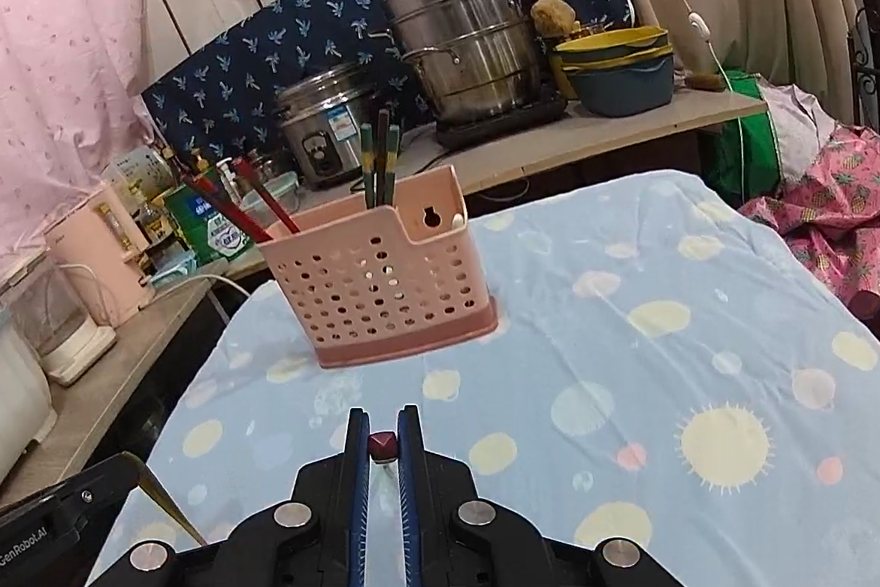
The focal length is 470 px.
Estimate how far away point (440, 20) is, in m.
0.762
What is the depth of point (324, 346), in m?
0.462
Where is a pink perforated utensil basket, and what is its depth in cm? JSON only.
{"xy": [383, 282], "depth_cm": 40.6}
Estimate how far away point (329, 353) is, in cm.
46.5
